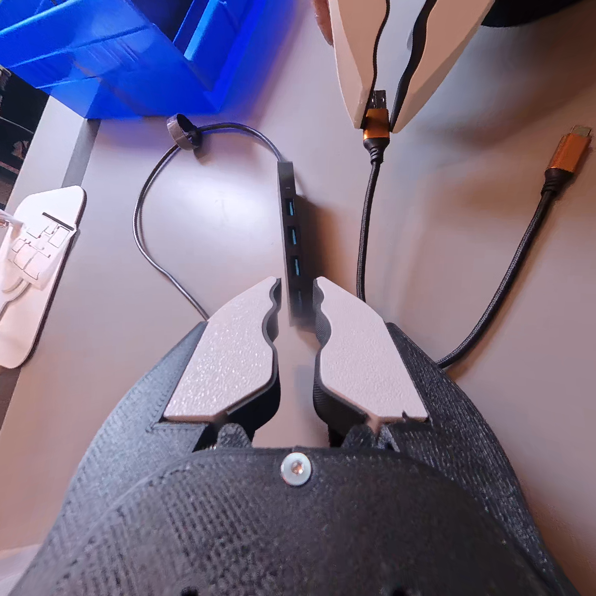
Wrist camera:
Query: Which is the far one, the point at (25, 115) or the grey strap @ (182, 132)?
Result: Farther: the point at (25, 115)
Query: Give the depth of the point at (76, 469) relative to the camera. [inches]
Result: Depth: 8.2 inches.
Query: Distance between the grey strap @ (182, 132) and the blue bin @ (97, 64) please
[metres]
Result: Roughly 0.106 metres.
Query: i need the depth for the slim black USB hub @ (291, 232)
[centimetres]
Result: 15.2 centimetres from the camera.
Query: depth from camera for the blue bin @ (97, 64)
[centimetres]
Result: The camera is 23.4 centimetres from the blue bin @ (97, 64).
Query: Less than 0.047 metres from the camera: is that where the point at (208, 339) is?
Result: no
